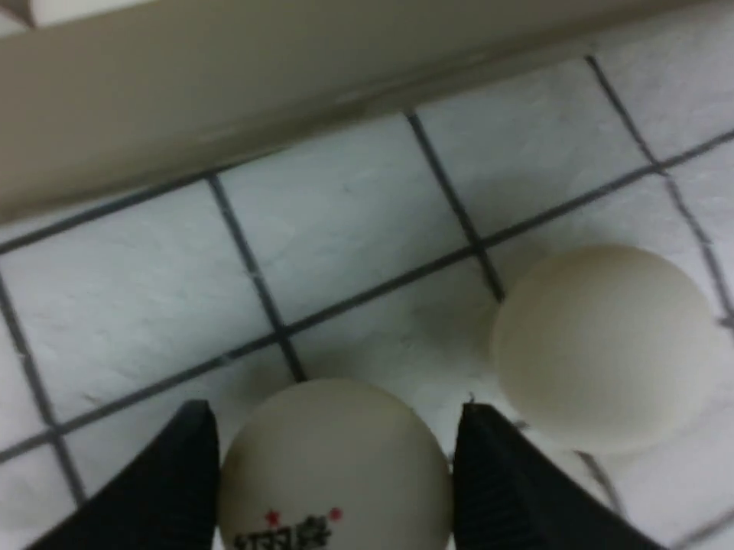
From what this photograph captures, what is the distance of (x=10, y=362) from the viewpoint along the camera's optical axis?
131mm

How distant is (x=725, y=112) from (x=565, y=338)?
3.69 inches

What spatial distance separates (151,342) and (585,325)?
3.26 inches

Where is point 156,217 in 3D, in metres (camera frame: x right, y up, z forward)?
(-0.045, 0.012, 0.144)

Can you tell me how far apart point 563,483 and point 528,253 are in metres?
0.076

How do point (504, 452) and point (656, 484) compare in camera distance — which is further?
point (656, 484)

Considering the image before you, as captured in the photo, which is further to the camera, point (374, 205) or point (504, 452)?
point (374, 205)

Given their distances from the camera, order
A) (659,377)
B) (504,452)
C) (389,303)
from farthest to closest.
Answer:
(389,303), (659,377), (504,452)

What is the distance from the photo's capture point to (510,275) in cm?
15.7

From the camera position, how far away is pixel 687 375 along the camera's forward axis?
0.127 metres

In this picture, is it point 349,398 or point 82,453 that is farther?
point 82,453

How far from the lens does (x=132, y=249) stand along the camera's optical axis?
14.1 cm

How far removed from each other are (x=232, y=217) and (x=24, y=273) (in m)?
0.043

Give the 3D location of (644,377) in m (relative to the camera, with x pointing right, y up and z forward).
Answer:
(0.048, -0.018, 0.124)

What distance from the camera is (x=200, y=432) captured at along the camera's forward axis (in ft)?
0.331

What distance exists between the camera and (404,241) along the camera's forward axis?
154 millimetres

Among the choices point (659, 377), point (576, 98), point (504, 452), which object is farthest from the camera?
point (576, 98)

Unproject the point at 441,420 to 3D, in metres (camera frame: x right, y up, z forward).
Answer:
(0.016, -0.031, 0.146)

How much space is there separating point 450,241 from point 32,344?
0.297ft

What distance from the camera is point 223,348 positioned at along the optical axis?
0.461 ft

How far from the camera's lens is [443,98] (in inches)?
6.27

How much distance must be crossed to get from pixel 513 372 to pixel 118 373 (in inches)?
3.02

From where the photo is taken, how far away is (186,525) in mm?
91
